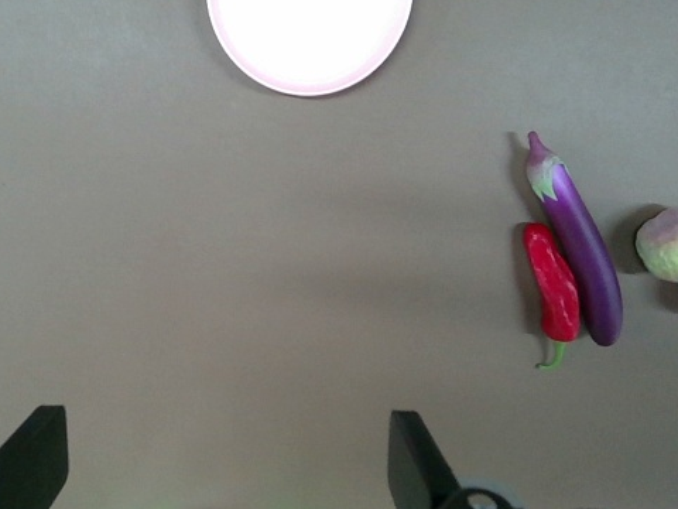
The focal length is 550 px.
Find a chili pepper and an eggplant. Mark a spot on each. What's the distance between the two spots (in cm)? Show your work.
Chili pepper: at (561, 321), depth ≈ 58.3 cm
Eggplant: at (574, 225), depth ≈ 56.1 cm
Gap across the image ≈ 10.3 cm
Depth gap = 58.3 - 56.1 = 2.2 cm
Total distance = sqrt(gap across the image^2 + depth gap^2) = sqrt(10.3^2 + 2.2^2) = 10.5 cm
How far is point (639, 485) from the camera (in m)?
0.67
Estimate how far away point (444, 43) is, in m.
0.56
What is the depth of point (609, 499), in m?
0.68
